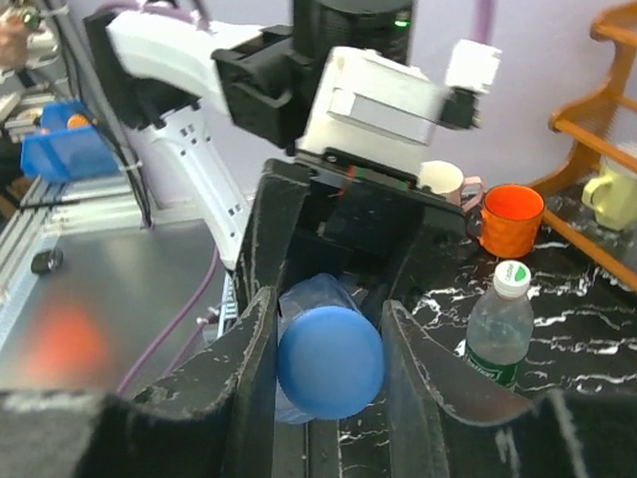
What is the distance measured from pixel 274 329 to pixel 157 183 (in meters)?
0.852

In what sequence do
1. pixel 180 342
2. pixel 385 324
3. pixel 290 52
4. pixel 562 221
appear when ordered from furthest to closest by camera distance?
pixel 562 221 → pixel 180 342 → pixel 290 52 → pixel 385 324

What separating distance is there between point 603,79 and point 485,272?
1.272 feet

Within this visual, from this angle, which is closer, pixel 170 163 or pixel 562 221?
pixel 170 163

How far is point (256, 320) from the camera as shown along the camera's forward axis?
0.392ft

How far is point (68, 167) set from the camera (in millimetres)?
1039

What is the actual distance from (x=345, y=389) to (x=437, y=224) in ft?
0.375

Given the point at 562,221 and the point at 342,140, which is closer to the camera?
the point at 342,140

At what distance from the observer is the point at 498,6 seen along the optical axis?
70.3cm

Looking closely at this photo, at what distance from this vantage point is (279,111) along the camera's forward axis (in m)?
0.314

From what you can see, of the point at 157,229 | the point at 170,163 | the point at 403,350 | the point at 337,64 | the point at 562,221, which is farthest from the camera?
the point at 157,229

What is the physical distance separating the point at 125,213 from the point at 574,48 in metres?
0.846

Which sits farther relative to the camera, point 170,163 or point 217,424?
point 170,163

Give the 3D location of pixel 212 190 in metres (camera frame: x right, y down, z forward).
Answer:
(-0.121, -0.055, 0.563)

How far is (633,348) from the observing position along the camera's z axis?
0.608 metres

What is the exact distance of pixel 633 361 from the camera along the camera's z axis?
0.596 meters

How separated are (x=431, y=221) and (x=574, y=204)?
70.7cm

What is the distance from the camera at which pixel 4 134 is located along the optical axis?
4.137ft

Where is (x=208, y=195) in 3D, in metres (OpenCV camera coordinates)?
(-0.126, -0.049, 0.563)

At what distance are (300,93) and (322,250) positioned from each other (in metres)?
0.117

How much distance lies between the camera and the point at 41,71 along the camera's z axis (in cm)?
73.4

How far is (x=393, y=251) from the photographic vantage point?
253 mm

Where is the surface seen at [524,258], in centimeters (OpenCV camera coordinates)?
(32.3, 3.1, 74.2)
